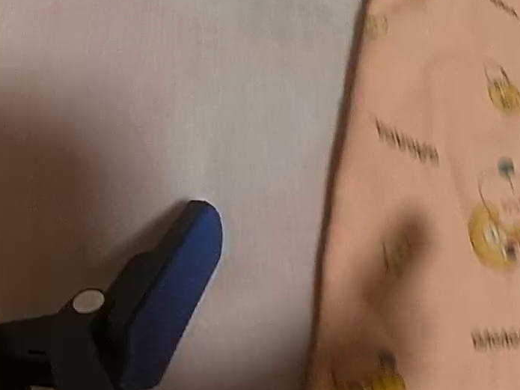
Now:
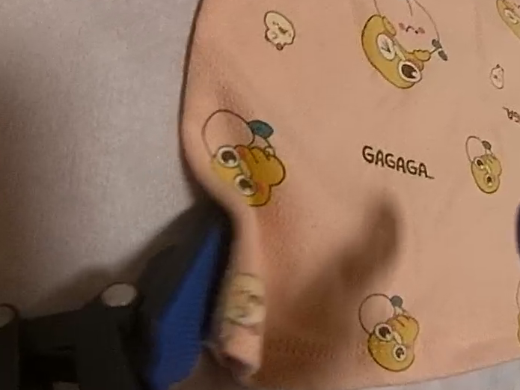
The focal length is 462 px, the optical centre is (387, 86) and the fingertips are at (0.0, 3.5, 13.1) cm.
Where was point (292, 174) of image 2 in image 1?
[412, 385]
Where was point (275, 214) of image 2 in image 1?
out of view
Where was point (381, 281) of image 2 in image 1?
out of view
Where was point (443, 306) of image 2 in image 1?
out of view
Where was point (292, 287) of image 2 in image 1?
out of view
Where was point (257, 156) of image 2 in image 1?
[384, 382]
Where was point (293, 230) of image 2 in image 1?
out of view
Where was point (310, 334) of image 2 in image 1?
out of view
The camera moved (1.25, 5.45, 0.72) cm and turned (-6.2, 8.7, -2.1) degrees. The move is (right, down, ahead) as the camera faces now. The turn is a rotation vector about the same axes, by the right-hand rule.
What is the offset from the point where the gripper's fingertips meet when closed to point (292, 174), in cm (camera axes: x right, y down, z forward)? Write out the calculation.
Same point in image 1: (412, 385)
Lens distortion: too large to triangulate
Estimated depth ≈ 12.6 cm
Right of the camera = (x − centre x) × depth / focal length = (292 − 387) × 12.6 / 462 = -2.6 cm
Down from the camera = (y − centre y) × depth / focal length = (174 − 86) × 12.6 / 462 = 2.4 cm
From the fingertips = (right, down, depth) − fingertips = (-2.6, 2.4, 12.6) − (0.0, 3.5, 13.1) = (-2.6, -1.1, -0.5) cm
Between the fingers? maybe
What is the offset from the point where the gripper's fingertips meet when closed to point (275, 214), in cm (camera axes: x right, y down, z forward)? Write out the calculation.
Same point in image 1: out of view, so can't triangulate
Estimated depth ≈ 11.7 cm
Right of the camera ≈ -3.0 cm
Down from the camera ≈ 3.4 cm
From the fingertips = (right, down, depth) − fingertips = (-3.0, 3.4, 11.7) − (0.0, 3.5, 13.1) = (-3.0, -0.1, -1.4) cm
Between the fingers? maybe
